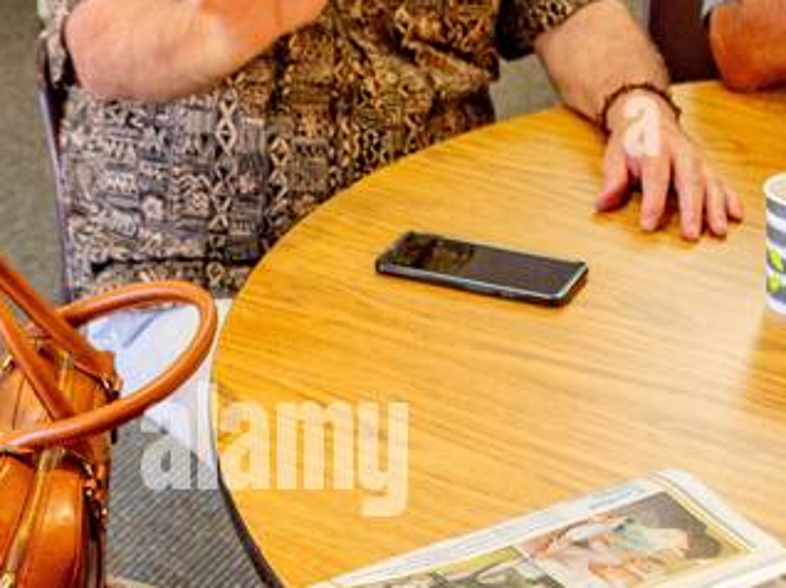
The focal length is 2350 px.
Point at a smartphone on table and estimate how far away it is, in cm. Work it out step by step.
Pixel: (483, 268)
Opposite edges: (384, 255), (584, 282)
Apparent size = sqrt((584 - 384)^2 + (282 - 255)^2) = 202 px
True size ≈ 14.3 cm
Distance from the camera = focal length * true size / apparent size = 2350 * 14.3 / 202 = 166.4 cm
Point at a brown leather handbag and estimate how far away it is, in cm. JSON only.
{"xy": [16, 520], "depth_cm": 136.3}
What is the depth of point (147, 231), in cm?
202.3
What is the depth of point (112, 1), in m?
1.865
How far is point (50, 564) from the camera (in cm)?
137.5
